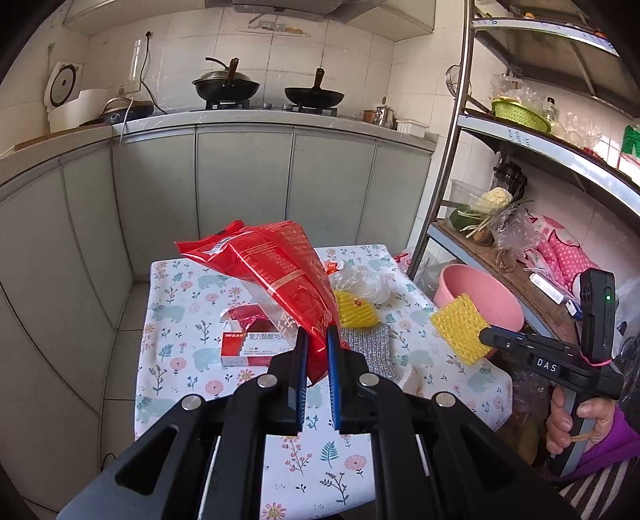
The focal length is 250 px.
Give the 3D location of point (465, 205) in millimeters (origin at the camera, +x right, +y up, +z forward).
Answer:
(458, 209, 650)

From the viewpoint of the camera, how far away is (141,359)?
24.9 cm

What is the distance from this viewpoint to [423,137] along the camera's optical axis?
104.2 cm

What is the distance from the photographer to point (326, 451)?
8.28 inches

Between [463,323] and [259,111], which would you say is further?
[259,111]

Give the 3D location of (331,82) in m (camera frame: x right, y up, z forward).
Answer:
(0.082, 1.218, 1.239)

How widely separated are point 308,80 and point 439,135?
2.794 ft

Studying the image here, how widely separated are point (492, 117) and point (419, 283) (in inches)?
24.44

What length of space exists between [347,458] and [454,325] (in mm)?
183

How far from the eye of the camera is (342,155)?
3.323 feet

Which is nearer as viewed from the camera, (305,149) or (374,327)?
(374,327)

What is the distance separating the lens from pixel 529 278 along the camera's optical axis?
52.7 cm

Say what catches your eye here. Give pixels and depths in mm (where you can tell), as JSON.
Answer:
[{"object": "yellow foam net", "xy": [459, 327]}, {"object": "clear plastic bag", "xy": [360, 281]}, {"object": "pink bin", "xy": [480, 298], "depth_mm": 533}, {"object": "table", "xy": [187, 320], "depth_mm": 332}, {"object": "red bag", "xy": [279, 276], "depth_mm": 124}, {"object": "silver scrubber", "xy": [369, 346], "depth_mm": 336}]

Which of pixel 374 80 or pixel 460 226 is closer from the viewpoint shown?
pixel 460 226

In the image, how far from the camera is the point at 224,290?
1.312ft

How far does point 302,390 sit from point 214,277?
0.390m

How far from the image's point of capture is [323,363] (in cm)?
10.9

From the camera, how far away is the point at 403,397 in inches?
2.65
